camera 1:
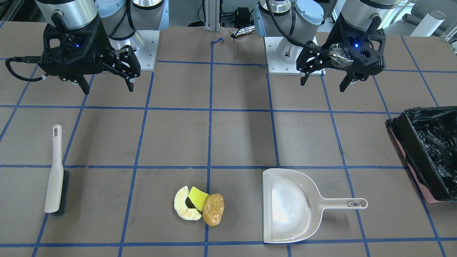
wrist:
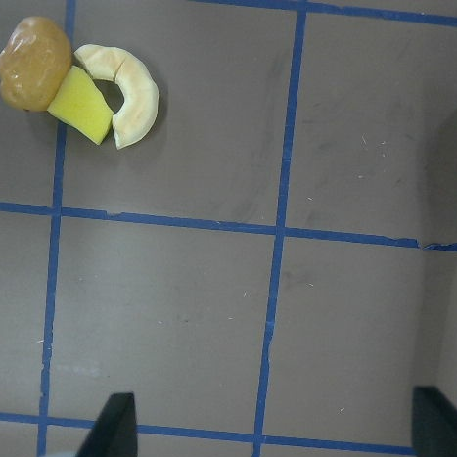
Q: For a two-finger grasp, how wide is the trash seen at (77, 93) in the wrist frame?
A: 5.7 cm
